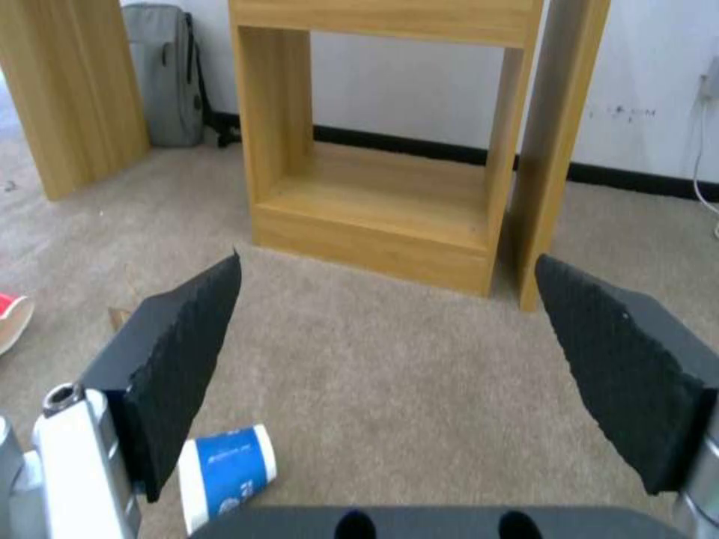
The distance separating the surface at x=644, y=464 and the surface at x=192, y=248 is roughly 0.95 meters.
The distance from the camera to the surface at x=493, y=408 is 0.60 meters.
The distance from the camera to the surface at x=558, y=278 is 0.11 meters.
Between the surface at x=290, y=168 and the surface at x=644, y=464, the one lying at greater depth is the surface at x=290, y=168.
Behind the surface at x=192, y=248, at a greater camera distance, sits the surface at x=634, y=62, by 0.17 meters.
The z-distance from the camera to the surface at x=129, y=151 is 1.27 meters.
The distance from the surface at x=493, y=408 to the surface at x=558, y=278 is 0.54 meters.
